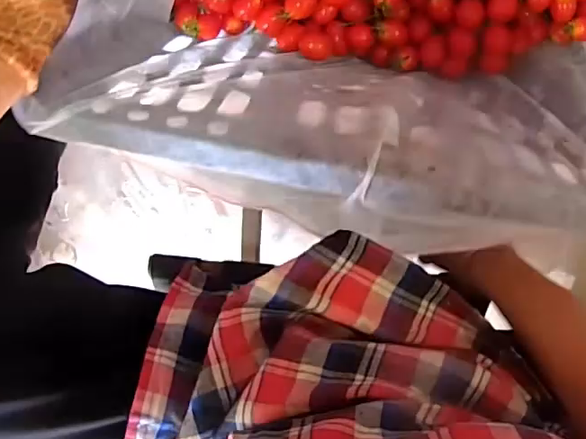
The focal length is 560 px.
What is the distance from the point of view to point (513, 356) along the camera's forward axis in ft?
1.151

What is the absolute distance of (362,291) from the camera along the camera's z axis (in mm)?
354

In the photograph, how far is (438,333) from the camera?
1.164ft

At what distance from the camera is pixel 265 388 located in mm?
322

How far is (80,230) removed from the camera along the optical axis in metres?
0.717

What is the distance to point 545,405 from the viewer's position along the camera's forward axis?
32.8 cm

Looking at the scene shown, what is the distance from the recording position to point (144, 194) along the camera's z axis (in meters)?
0.680

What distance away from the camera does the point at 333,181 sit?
32.4 centimetres

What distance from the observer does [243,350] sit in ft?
1.120

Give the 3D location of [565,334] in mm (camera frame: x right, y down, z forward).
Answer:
(177, 82, 333)

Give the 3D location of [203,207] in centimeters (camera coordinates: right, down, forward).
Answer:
(-11.2, -1.3, 68.4)
